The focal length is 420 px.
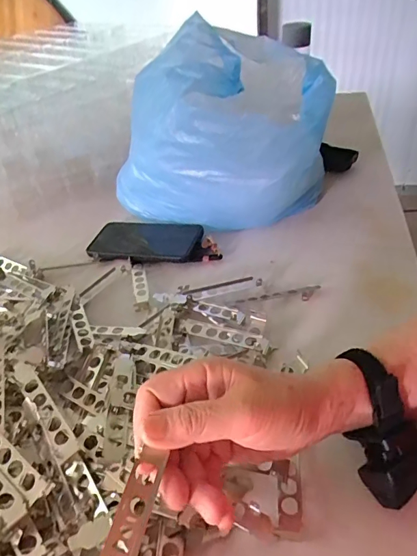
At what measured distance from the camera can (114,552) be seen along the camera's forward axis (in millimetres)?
292

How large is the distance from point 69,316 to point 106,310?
0.147 ft

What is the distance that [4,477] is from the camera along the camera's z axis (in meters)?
0.327

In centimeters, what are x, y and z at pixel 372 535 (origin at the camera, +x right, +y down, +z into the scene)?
(12.0, 18.8, 30.7)

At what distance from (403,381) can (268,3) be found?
174.8cm

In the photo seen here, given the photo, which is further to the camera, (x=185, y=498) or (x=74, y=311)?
(x=74, y=311)

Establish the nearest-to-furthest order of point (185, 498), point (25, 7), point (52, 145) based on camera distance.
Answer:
point (185, 498), point (52, 145), point (25, 7)

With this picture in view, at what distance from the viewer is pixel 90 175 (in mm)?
728

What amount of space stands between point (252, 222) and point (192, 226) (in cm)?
8.8

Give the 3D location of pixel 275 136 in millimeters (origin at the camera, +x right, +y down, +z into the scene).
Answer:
(68, -144, 427)

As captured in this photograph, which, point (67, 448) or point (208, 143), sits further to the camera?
point (208, 143)

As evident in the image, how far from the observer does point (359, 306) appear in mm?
492

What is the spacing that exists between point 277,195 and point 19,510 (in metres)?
0.427

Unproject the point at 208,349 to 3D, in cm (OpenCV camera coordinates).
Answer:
(0.0, 7.6, 44.8)

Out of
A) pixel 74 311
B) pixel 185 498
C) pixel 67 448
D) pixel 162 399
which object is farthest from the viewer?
pixel 74 311

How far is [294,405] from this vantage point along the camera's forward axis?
27.3cm

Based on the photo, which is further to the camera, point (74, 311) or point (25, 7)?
point (25, 7)

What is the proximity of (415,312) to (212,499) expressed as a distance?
33.0cm

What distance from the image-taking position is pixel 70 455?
0.341 m

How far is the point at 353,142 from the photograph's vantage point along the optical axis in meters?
1.008

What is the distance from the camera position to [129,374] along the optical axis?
1.340 ft

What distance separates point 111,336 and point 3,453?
6.43 inches

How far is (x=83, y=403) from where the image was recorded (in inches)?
15.66
